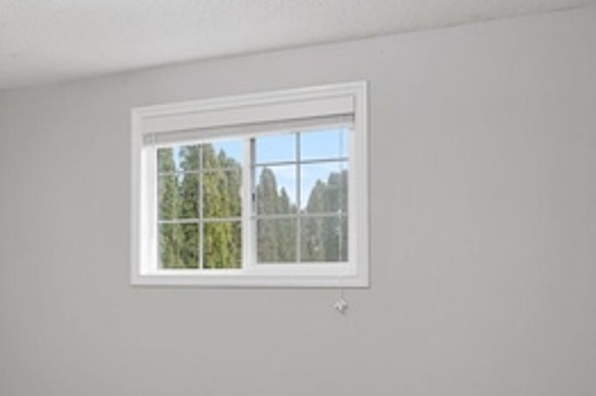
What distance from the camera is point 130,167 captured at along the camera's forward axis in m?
3.89

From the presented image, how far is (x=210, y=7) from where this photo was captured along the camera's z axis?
10.1ft

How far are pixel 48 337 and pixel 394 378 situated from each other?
205cm

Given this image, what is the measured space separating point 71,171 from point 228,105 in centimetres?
106

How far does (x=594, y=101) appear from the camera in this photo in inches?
131

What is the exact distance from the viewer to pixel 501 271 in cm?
335

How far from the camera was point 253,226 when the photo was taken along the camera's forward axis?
3.81 m

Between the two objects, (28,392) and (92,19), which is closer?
(92,19)

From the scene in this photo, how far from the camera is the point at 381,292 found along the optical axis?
3.47m

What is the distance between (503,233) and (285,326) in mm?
1115

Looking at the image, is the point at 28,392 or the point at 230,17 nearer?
the point at 230,17

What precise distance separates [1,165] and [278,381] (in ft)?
7.30

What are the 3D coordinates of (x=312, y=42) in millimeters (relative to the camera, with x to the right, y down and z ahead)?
(43, -774, 3650)

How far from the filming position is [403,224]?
3.49 meters

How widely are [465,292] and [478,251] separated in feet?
0.65

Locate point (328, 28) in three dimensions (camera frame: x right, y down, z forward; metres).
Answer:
(0.11, -0.79, 3.46)

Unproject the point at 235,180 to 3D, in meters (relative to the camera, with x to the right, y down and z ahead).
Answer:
(-0.37, -0.09, 3.88)

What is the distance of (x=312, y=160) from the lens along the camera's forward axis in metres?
3.76

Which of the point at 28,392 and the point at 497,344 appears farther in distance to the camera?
the point at 28,392

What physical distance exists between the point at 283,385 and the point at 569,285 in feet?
4.56

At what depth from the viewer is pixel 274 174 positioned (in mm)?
3818
